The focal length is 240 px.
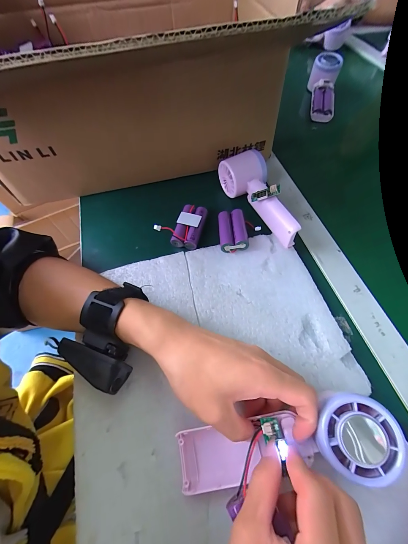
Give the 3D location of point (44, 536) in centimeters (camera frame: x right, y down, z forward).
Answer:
(-16.8, 27.9, 25.4)

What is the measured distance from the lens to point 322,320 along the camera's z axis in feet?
0.878

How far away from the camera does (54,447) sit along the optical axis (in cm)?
31.1

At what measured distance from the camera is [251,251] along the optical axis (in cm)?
31.4

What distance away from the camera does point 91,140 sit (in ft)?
1.119

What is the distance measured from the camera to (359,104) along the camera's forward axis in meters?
0.927

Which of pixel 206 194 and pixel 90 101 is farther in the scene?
pixel 206 194

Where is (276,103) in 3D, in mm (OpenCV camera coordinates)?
(100, -235, 336)

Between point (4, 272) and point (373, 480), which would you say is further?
point (4, 272)

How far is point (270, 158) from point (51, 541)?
0.583 meters

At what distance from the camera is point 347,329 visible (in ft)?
0.893

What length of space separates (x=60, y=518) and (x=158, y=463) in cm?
17.5

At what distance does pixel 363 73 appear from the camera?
856 mm

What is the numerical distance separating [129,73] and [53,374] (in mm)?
427

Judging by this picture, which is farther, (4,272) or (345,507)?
(4,272)

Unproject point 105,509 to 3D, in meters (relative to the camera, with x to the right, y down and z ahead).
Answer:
(-0.078, 0.189, 0.192)

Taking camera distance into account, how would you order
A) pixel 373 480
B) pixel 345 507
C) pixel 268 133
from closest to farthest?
pixel 345 507
pixel 373 480
pixel 268 133

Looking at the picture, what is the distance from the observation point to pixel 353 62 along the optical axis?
0.810 m

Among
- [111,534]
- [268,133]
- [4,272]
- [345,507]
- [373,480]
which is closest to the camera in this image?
[345,507]

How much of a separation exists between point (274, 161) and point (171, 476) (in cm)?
45.4

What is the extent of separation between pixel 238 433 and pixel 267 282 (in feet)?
0.531

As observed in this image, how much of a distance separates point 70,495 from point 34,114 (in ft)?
1.524

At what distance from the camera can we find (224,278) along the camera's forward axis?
0.295 m
